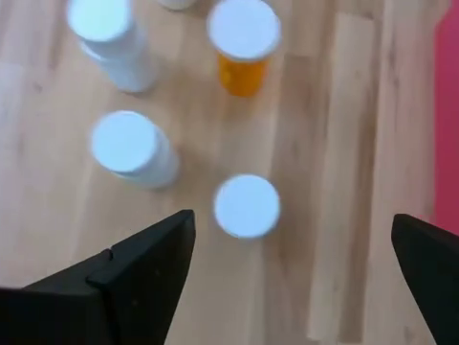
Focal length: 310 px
* **the white-capped pill bottle real width:** 3.7cm
* **depth to the white-capped pill bottle:** 17.5cm
